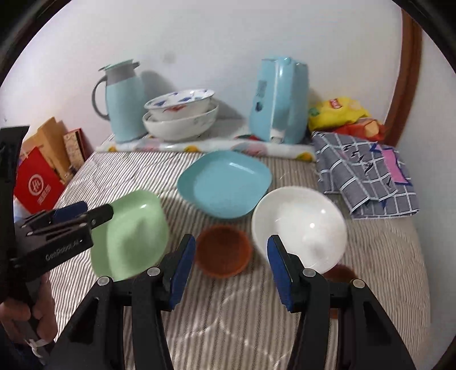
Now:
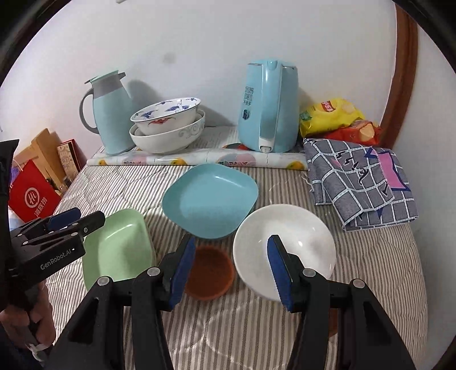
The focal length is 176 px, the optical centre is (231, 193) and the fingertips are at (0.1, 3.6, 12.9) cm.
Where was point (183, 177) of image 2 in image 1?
[196, 163]
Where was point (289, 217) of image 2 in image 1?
[302, 201]
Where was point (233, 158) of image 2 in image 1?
[246, 147]
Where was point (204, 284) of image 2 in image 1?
[220, 262]
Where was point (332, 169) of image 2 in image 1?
[340, 160]
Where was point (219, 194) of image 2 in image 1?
[232, 179]
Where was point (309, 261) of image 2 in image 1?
[320, 243]
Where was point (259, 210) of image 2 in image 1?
[273, 192]
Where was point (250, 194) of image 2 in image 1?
[263, 181]
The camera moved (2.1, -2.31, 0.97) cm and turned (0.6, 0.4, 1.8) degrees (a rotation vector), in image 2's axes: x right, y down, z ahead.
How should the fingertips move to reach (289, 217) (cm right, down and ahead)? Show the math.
Same point in image 1: (302, 201)
Lens distortion: too large to triangulate
Depth by eye ~ 22.0 cm
Right of the camera ~ 7.6 cm
Down from the camera ~ 3.1 cm
From the fingertips = (right, down, depth) - fingertips = (7.6, 3.1, 22.0) - (0.1, 3.6, 12.9) = (7.5, -0.5, 9.1) cm
Between the fingers? no
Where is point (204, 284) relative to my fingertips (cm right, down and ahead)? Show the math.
Same point in image 1: (220, 262)
Lens distortion: too large to triangulate
Depth by eye ~ 19.3 cm
Right of the camera ~ -3.3 cm
Down from the camera ~ 11.1 cm
From the fingertips = (right, down, depth) - fingertips = (-3.3, 11.1, 19.3) - (0.1, 3.6, 12.9) = (-3.4, 7.5, 6.4) cm
Between the fingers? no
